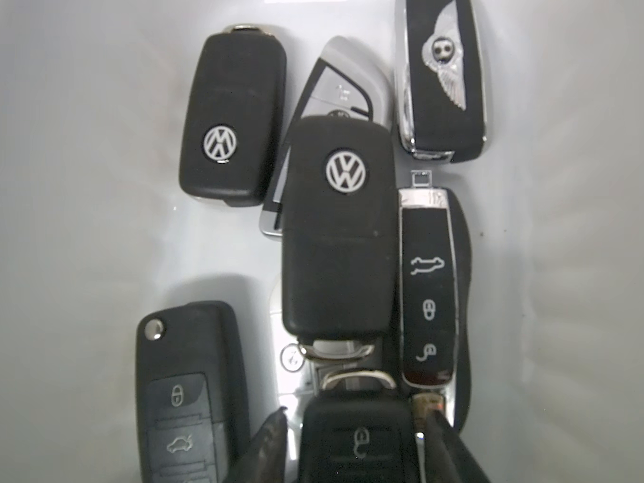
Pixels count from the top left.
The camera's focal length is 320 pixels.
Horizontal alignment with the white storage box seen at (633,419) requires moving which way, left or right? The answer is right.
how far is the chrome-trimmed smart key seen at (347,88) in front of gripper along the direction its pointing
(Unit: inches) It's 2.7 inches.
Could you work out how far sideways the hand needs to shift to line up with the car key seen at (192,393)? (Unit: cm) About 5.3 centimeters to the left, I think.
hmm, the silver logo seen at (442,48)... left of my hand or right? I'd say right.
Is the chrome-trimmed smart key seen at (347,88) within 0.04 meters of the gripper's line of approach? Nope
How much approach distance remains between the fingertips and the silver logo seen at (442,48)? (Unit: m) Approx. 0.067 meters.
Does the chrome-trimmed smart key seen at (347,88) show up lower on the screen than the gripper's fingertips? Nope.
